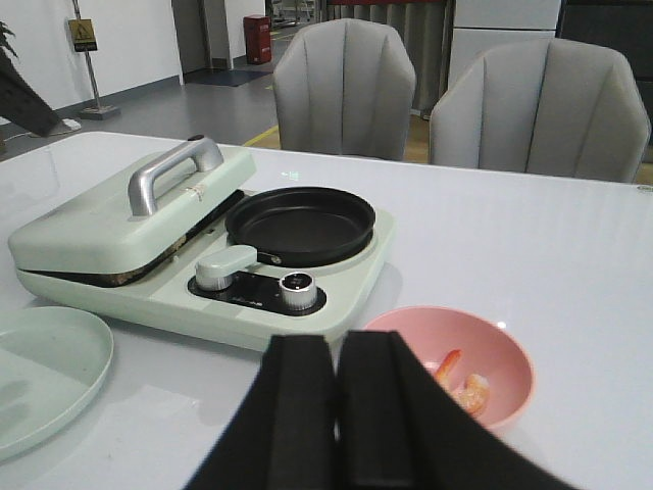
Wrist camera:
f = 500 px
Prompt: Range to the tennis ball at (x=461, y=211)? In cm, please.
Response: I can't see the tennis ball here.

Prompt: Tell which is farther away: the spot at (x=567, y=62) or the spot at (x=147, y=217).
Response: The spot at (x=567, y=62)

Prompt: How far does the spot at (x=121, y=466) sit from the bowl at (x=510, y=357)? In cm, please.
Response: About 30.3 cm

